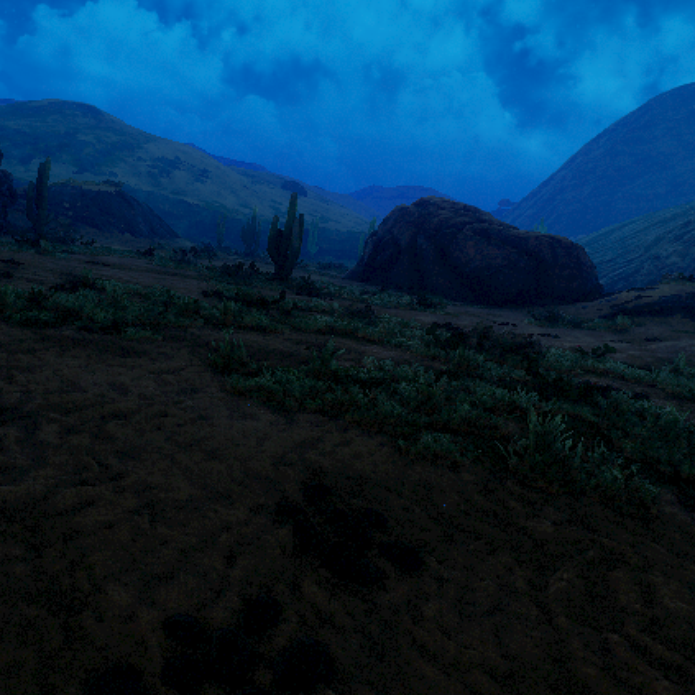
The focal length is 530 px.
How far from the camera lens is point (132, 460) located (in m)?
3.15

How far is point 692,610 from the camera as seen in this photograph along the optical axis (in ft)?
8.96

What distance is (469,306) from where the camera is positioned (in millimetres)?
20392

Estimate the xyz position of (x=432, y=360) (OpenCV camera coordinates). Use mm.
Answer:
(1272, 175, 8195)

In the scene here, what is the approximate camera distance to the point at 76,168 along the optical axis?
6054 cm

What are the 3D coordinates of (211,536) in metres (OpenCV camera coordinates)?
(-0.66, 0.89, 2.54)

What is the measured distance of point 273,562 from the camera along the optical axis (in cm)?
243

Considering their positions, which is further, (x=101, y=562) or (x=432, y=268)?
(x=432, y=268)

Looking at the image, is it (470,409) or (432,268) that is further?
(432,268)

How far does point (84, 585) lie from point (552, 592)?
206cm

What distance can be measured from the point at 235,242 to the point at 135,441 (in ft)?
194

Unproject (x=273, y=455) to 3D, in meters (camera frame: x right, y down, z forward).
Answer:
(-0.51, 0.72, 3.59)

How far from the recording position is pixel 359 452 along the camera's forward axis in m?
3.91

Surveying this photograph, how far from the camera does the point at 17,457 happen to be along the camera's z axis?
114 inches

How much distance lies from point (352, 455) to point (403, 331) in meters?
6.40

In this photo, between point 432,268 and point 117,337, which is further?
point 432,268

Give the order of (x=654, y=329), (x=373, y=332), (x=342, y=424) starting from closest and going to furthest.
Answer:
(x=342, y=424), (x=373, y=332), (x=654, y=329)

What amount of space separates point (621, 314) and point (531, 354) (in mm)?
8743

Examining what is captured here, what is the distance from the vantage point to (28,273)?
33.1 feet

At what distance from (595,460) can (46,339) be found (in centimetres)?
545

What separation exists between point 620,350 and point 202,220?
55329 millimetres

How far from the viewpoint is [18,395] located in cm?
374

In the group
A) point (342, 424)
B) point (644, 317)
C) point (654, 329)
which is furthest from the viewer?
point (644, 317)
